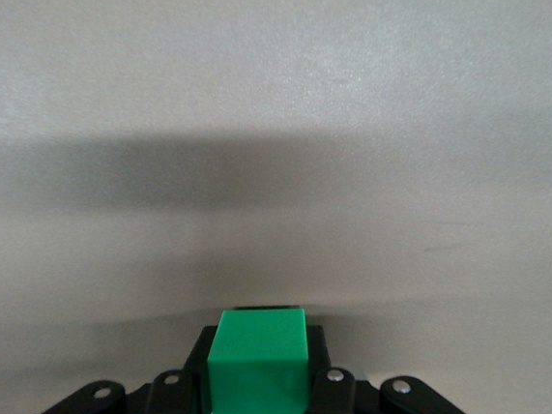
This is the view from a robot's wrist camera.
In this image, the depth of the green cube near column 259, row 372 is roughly 4.9 inches.
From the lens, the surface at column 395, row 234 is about 5.9 inches away.
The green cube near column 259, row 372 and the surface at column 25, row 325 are 4.5 inches apart.
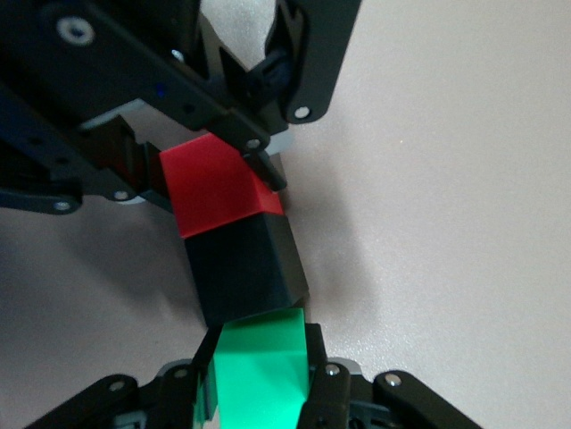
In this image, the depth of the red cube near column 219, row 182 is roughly 5.2 inches.
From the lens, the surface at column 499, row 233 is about 6.7 inches away.
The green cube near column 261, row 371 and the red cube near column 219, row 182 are 2.8 inches apart.
